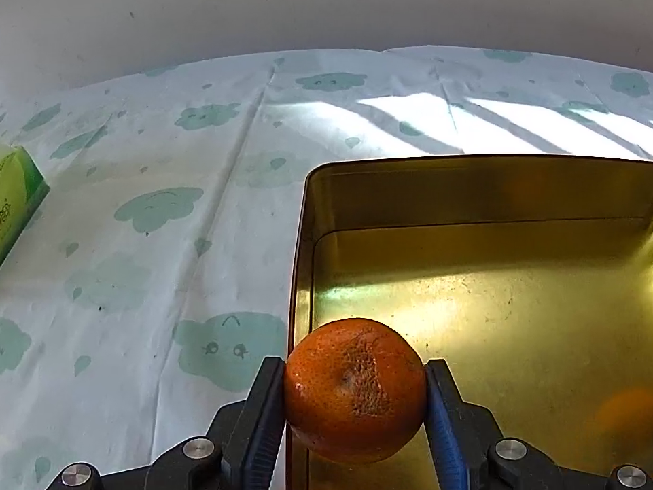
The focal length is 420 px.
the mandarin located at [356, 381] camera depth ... 4.0 inches
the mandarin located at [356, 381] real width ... 1.5 inches
